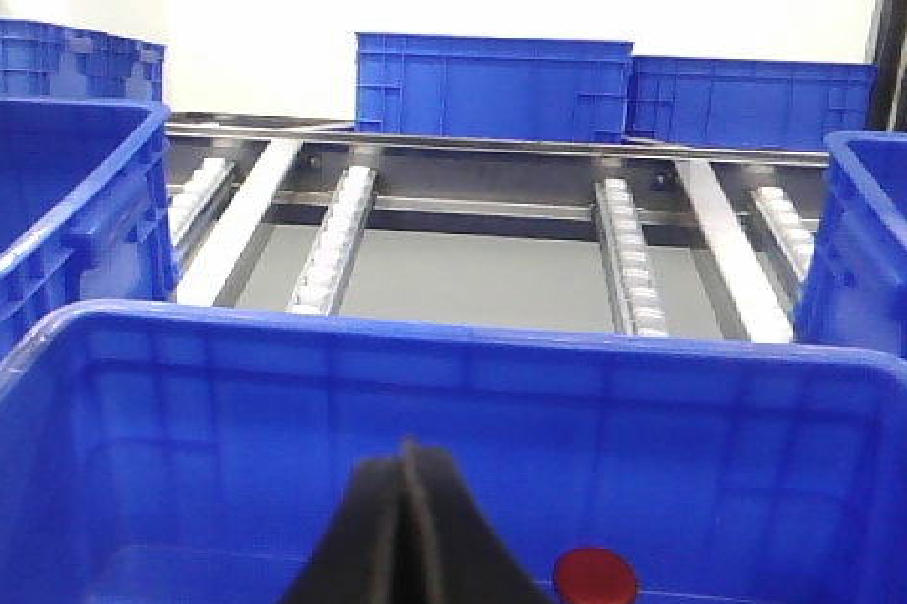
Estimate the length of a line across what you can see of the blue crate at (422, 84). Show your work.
True span ~ 42.0 cm
Edge pixels: (359, 83), (625, 93)
Span in the image = sqrt((625 - 359)**2 + (93 - 83)**2) = 266 px
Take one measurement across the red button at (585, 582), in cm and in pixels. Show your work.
True span ~ 3.9 cm
Edge pixels: (553, 582), (637, 582)
Span in the image = 637 - 553 = 84 px
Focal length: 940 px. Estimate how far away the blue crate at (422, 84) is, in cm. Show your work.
Distance = focal length * true span / span in the image = 940 * 42.0 / 266 = 148.4 cm
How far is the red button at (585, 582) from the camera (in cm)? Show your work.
Distance = focal length * true span / span in the image = 940 * 3.9 / 84 = 43.6 cm
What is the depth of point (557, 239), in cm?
114.2
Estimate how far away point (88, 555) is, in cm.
52.1
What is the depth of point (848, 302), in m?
0.679
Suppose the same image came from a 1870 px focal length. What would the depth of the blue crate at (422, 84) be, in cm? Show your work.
Distance = focal length * true span / span in the image = 1870 * 42.0 / 266 = 295.3 cm
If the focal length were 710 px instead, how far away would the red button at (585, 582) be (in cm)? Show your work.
Distance = focal length * true span / span in the image = 710 * 3.9 / 84 = 33.0 cm
